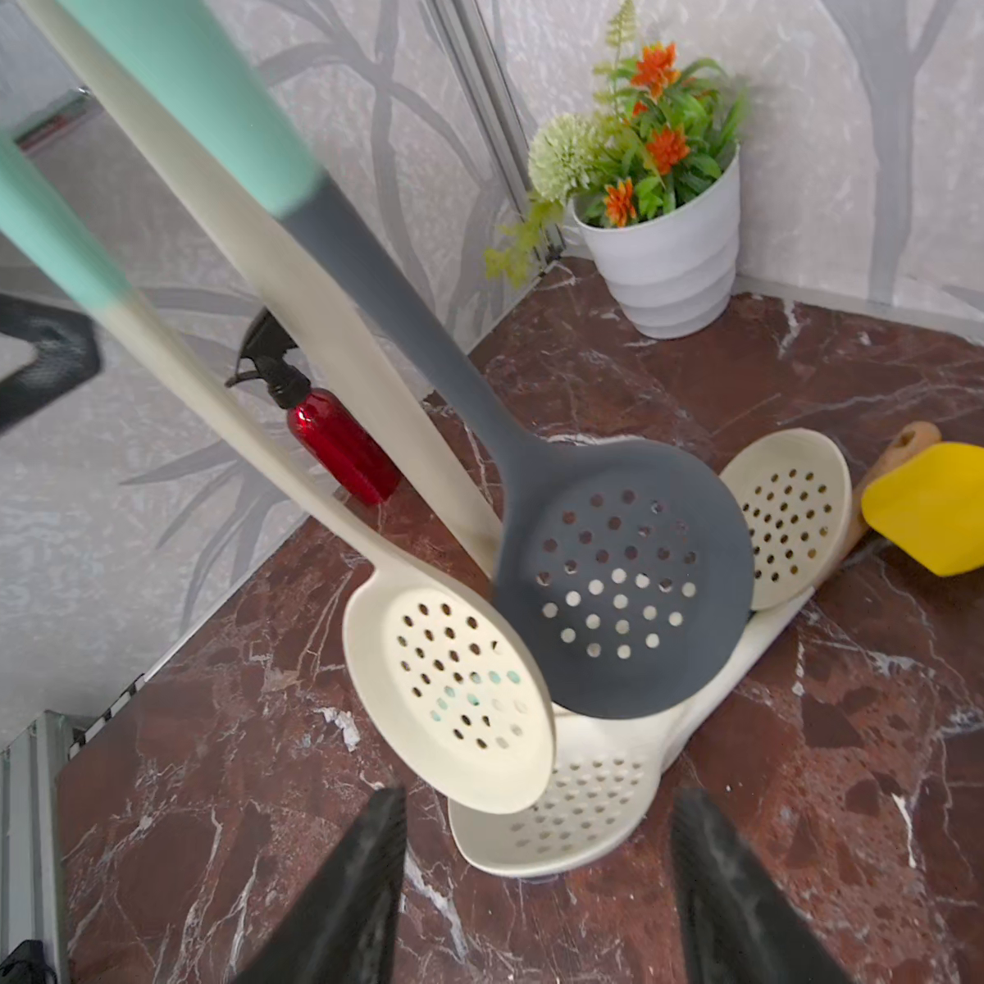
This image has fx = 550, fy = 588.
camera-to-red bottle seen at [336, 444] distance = 48 cm
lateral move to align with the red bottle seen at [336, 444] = 17 cm to the left
